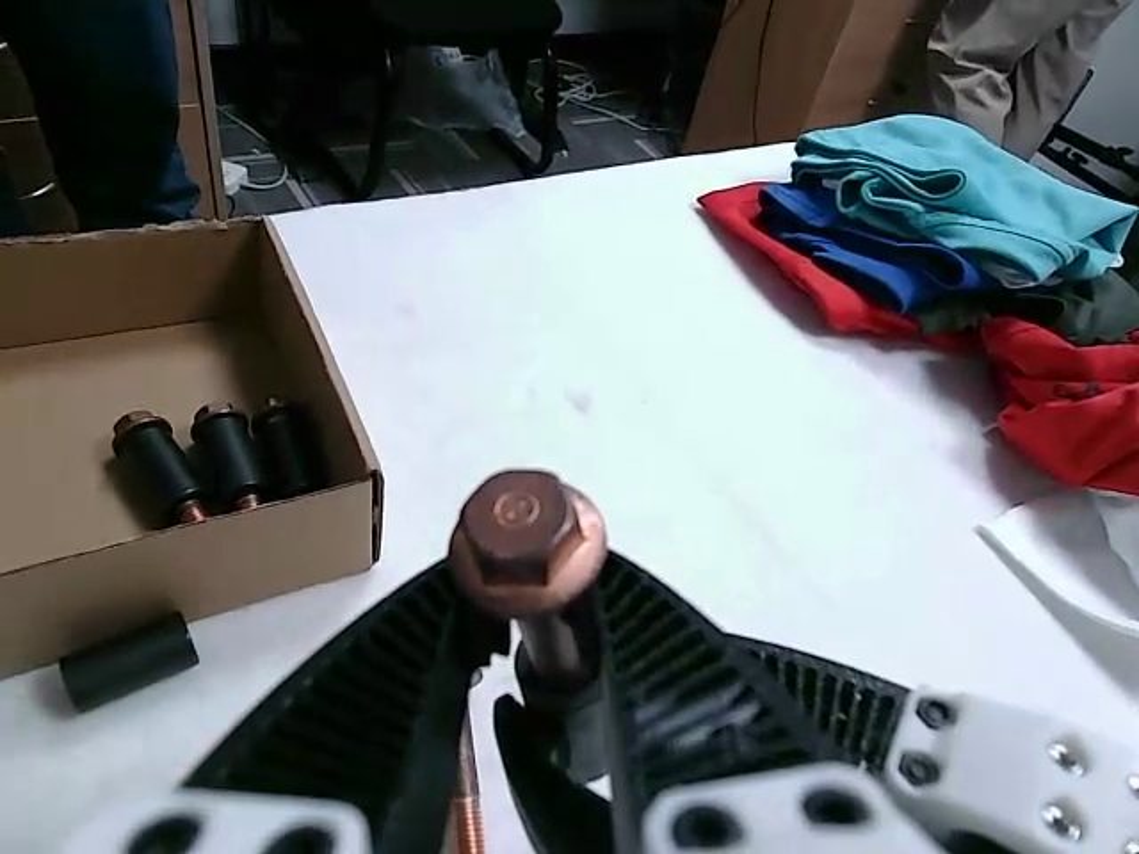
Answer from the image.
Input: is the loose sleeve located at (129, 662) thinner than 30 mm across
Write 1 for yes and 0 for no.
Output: 1
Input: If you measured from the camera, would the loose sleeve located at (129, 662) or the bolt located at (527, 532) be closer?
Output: The bolt
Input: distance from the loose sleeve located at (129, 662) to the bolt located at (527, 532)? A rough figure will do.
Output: 205 mm
